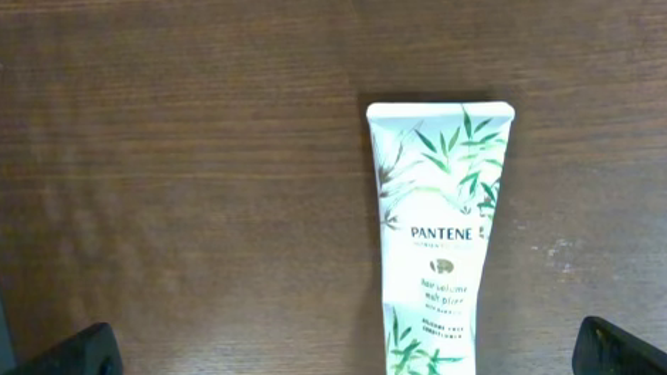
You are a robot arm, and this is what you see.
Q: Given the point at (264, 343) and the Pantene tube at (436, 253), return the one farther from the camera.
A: the point at (264, 343)
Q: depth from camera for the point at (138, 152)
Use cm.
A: 27.9 centimetres
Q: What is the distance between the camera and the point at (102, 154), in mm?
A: 282 millimetres
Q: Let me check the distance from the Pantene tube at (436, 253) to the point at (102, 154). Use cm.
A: 20.5 centimetres
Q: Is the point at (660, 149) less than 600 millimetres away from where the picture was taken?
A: yes
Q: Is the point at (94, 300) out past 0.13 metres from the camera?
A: yes
